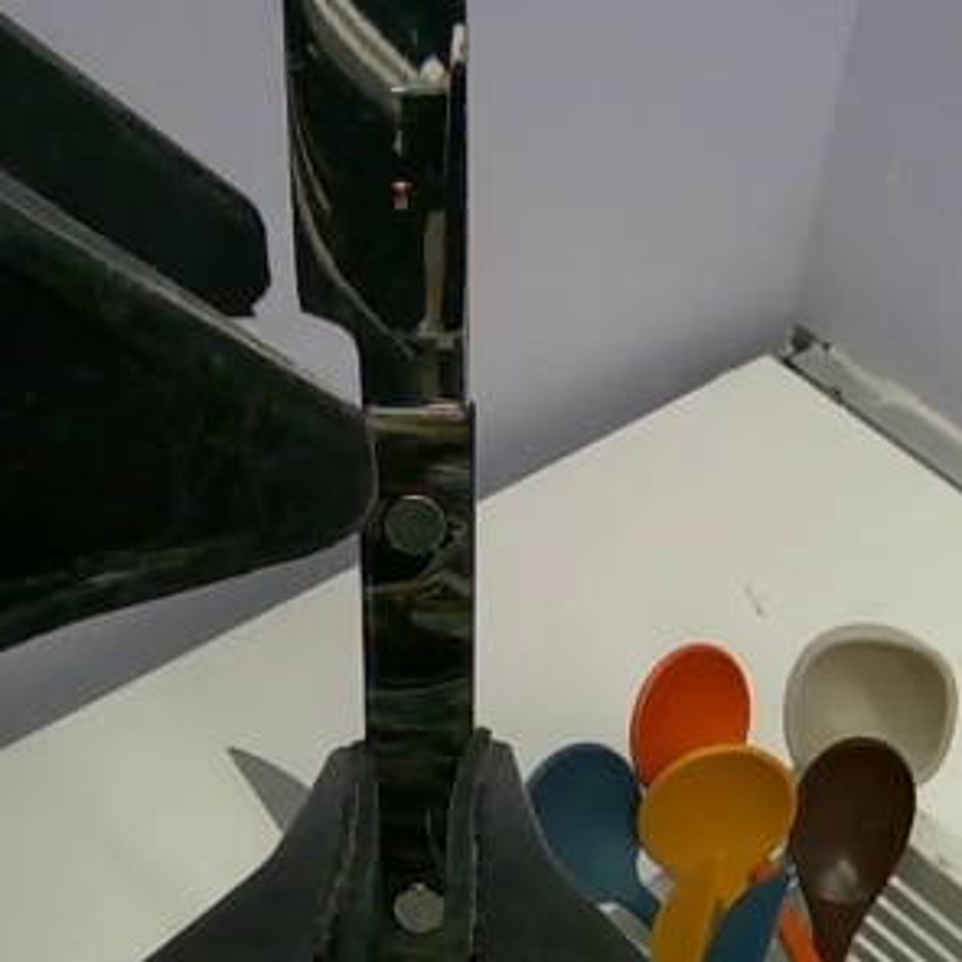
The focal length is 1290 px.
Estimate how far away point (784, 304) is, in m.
0.731
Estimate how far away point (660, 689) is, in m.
0.326
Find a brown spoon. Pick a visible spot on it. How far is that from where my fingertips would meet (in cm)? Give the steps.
Where the fingertips would meet: at (431, 776), depth ≈ 14.9 cm
Brown spoon: at (856, 797), depth ≈ 34.0 cm
Forward = object depth − fingertip depth = 34.0 − 14.9 = 19.1 cm
Right of the fingertips ≈ 10.5 cm
Down from the fingertips ≈ 3.1 cm
Total distance = √(forward² + right² + down²) = √(19.1² + 10.5² + 3.1²) = 22.0 cm
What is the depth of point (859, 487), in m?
0.632
